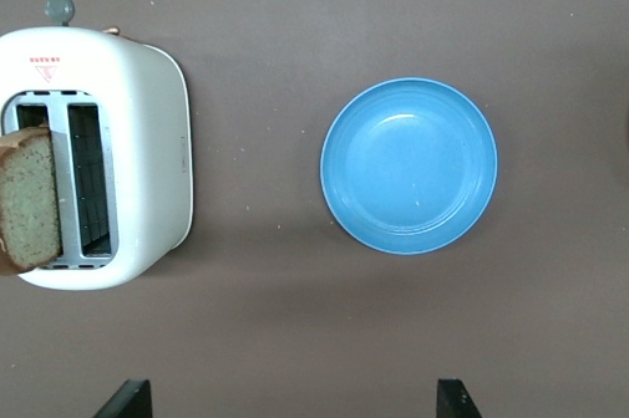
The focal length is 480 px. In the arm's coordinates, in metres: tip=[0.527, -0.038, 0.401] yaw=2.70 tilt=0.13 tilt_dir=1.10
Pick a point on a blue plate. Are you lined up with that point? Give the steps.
Blue plate: at (410, 151)
Where the gripper would land: (318, 184)
Error right in the image: about 0.105 m
Error up in the image: about 0.037 m
Image right, in the arm's axes = (cos(yaw), sin(yaw)) = (cos(2.70), sin(2.70)) = (-0.904, 0.427)
Image up, in the arm's axes = (-sin(yaw), cos(yaw)) = (-0.427, -0.904)
Move = error right * image right + error up * image up = 0.105 * (-0.904, 0.427) + 0.037 * (-0.427, -0.904) = (-0.111, 0.011) m
Goal = tip + move = (0.527, -0.038) + (-0.111, 0.011) = (0.416, -0.027) m
Distance to move = sqrt((-0.111)^2 + 0.011^2) = 0.112 m
Lined up (within 0.02 m)? 0.112 >= 0.02, so no
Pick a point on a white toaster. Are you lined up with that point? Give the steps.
White toaster: at (107, 92)
Where the gripper would land: (318, 184)
Error right in the image: about -0.164 m
Error up in the image: about 0.107 m
Image right, in the arm's axes = (cos(yaw), sin(yaw)) = (cos(2.70), sin(2.70)) = (-0.904, 0.427)
Image up, in the arm's axes = (-sin(yaw), cos(yaw)) = (-0.427, -0.904)
Move = error right * image right + error up * image up = -0.164 * (-0.904, 0.427) + 0.107 * (-0.427, -0.904) = (0.103, -0.167) m
Goal = tip + move = (0.527, -0.038) + (0.103, -0.167) = (0.630, -0.205) m
Distance to move = sqrt(0.103^2 + (-0.167)^2) = 0.196 m
Lined up (within 0.02 m)? 0.196 >= 0.02, so no
